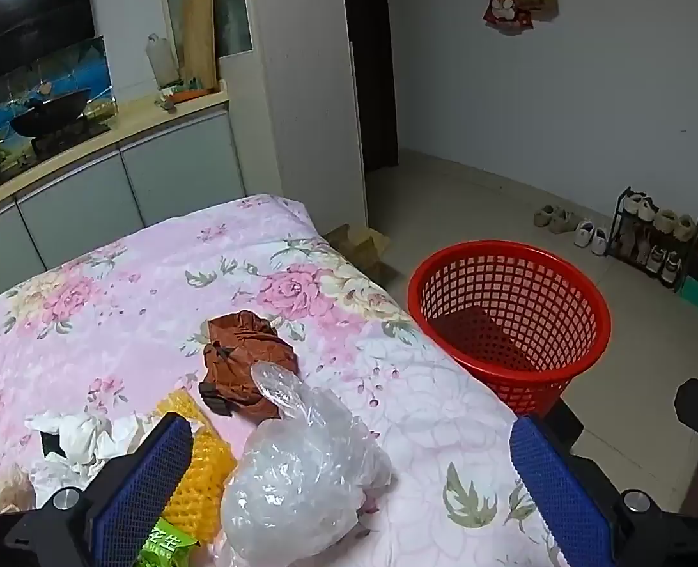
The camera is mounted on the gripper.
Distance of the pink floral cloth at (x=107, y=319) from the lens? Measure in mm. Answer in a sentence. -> From the viewpoint of this photo, the pink floral cloth at (x=107, y=319) is 365 mm away.
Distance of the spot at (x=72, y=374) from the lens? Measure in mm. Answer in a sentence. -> From the viewpoint of this photo, the spot at (x=72, y=374) is 304 mm away.
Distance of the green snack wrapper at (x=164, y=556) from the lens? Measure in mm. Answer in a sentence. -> From the viewpoint of this photo, the green snack wrapper at (x=164, y=556) is 148 mm away.
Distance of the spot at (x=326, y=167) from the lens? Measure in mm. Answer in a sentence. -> From the viewpoint of this photo, the spot at (x=326, y=167) is 1216 mm away.
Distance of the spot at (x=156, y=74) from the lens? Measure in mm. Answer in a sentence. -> From the viewpoint of this photo, the spot at (x=156, y=74) is 1355 mm away.
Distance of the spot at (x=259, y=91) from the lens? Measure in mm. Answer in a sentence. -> From the viewpoint of this photo, the spot at (x=259, y=91) is 996 mm away.
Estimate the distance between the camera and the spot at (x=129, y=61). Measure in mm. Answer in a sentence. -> The spot at (x=129, y=61) sits 1287 mm from the camera.
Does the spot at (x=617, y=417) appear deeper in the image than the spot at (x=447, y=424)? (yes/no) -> yes
